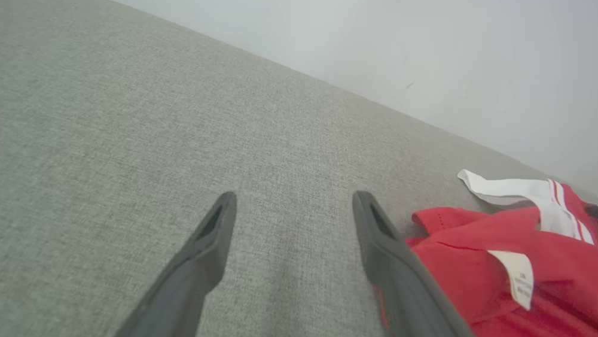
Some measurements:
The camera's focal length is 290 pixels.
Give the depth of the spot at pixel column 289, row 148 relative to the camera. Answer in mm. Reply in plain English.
Looking through the camera, the spot at pixel column 289, row 148 is about 217 millimeters away.
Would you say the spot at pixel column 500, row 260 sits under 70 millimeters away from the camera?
Nope.
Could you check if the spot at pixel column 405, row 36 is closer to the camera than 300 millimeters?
Nope.
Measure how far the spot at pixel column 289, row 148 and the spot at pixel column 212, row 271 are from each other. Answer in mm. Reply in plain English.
The distance separating the spot at pixel column 289, row 148 and the spot at pixel column 212, row 271 is roughly 146 millimeters.
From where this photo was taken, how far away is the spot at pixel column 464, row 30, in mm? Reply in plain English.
In this image, the depth of the spot at pixel column 464, row 30 is roughly 488 millimeters.
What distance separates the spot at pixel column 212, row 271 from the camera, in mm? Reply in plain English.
The depth of the spot at pixel column 212, row 271 is 78 millimeters.
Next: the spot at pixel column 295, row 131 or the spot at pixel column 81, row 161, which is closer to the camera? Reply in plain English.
Between the spot at pixel column 81, row 161 and the spot at pixel column 295, row 131, the nearer to the camera turns out to be the spot at pixel column 81, row 161.
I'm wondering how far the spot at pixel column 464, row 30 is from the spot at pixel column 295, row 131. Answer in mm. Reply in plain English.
The Euclidean distance from the spot at pixel column 295, row 131 to the spot at pixel column 464, row 30 measures 421 millimeters.
